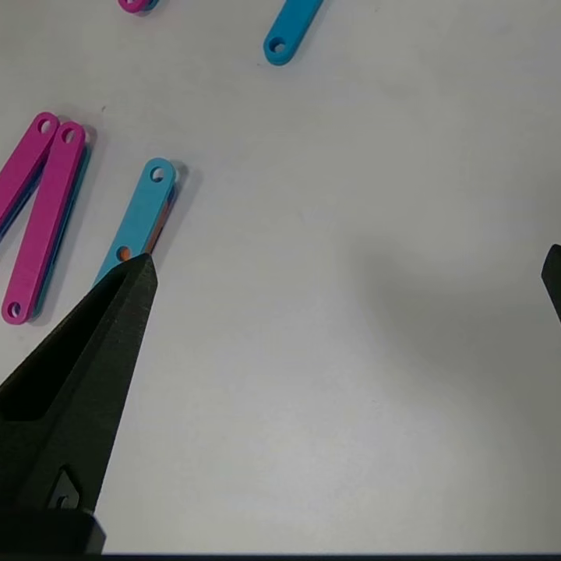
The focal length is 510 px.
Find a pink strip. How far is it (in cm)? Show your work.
Location: (28, 277)
Edge pixels: (14, 323), (75, 123)
Span in pixels = sqrt((75 - 14)^2 + (323 - 123)^2) = 209 px
True span: about 12.9 cm
Distance from the camera = focal length * true span / span in pixels = 510 * 12.9 / 209 = 31.5 cm
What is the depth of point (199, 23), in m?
0.316
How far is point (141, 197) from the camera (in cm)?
29.4
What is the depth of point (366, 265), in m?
0.272
